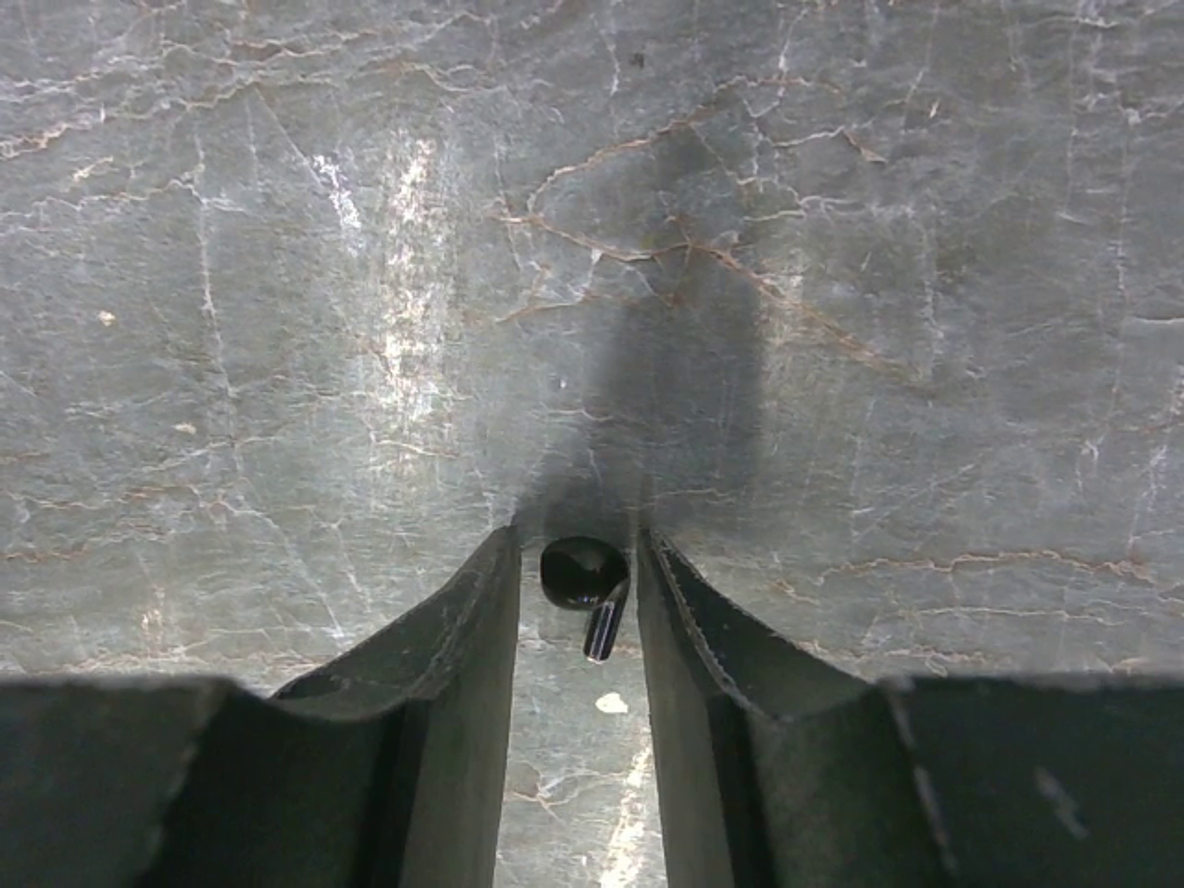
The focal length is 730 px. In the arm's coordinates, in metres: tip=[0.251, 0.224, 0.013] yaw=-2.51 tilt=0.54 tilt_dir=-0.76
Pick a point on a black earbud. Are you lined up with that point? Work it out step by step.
Black earbud: pixel (581, 570)
Spot straight below the gripper: (580, 542)
Gap right in the image ≈ 0.001 m
Gap up in the image ≈ -0.006 m
Image right, in the arm's axes = (cos(yaw), sin(yaw)) = (cos(-2.51), sin(-2.51)) = (-0.807, -0.590)
Image up, in the arm's axes = (-sin(yaw), cos(yaw)) = (0.590, -0.807)
Move = gap right · image right + gap up · image up = 0.001 · (-0.807, -0.590) + (-0.006) · (0.590, -0.807) = (-0.004, 0.004) m
New position = tip + move = (0.251, 0.224) + (-0.004, 0.004) = (0.247, 0.228) m
Length of the move = √((-0.004)² + 0.004²) = 0.006 m
Lined up (within 0.02 m)? 0.006 < 0.02, so yes
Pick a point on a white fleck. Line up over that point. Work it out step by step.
White fleck: pixel (611, 703)
Spot straight below the gripper: (580, 542)
Gap right in the image ≈ 0.007 m
Gap up in the image ≈ -0.043 m
Image right, in the arm's axes = (cos(yaw), sin(yaw)) = (cos(-2.51), sin(-2.51)) = (-0.807, -0.590)
Image up, in the arm's axes = (-sin(yaw), cos(yaw)) = (0.590, -0.807)
Move = gap right · image right + gap up · image up = 0.007 · (-0.807, -0.590) + (-0.043) · (0.590, -0.807) = (-0.031, 0.031) m
New position = tip + move = (0.251, 0.224) + (-0.031, 0.031) = (0.220, 0.255) m
Length of the move = √((-0.031)² + 0.031²) = 0.044 m
Already lined up (within 0.02 m)? 0.044 ≥ 0.02, so no
